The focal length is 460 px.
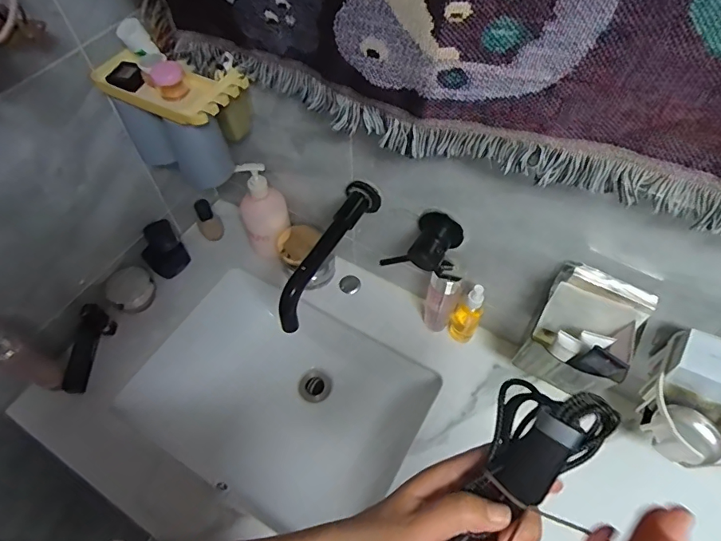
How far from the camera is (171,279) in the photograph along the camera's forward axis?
26.61 inches

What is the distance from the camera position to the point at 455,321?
684 mm

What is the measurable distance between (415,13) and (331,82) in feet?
0.408

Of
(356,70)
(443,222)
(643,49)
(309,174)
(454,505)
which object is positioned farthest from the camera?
(309,174)

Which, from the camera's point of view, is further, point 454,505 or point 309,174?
point 309,174

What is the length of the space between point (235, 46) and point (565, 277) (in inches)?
16.46

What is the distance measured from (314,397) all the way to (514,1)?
2.071 ft

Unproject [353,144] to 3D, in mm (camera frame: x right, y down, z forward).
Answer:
(-8, -151, 545)

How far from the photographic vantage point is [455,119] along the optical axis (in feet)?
1.246

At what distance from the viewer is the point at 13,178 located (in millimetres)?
431

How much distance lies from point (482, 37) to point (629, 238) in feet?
0.893

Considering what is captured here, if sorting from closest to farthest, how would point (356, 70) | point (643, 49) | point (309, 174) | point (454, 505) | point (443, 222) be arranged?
point (454, 505)
point (643, 49)
point (356, 70)
point (443, 222)
point (309, 174)

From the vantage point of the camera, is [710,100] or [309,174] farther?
[309,174]

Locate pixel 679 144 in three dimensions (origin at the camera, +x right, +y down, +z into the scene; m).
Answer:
(0.237, -0.094, 0.338)

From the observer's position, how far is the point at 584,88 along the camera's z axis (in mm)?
329

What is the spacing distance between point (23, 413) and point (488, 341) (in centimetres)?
61.8

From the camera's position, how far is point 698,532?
0.574 metres

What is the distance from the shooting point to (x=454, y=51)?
337 millimetres

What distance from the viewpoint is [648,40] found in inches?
11.65

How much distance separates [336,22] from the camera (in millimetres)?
374

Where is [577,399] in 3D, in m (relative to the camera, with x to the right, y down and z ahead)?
(0.117, 0.069, 0.246)

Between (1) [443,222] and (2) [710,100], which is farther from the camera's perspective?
(1) [443,222]

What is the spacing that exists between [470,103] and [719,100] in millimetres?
164
